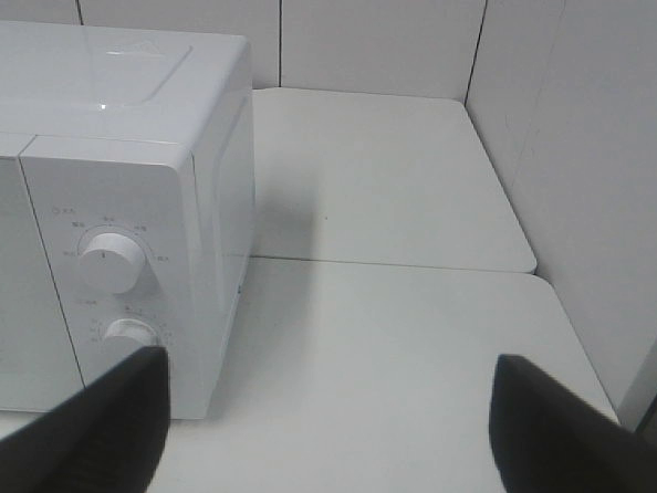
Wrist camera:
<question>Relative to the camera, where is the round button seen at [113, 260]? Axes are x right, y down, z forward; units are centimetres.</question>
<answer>-13.5, 1.0, 33.6</answer>
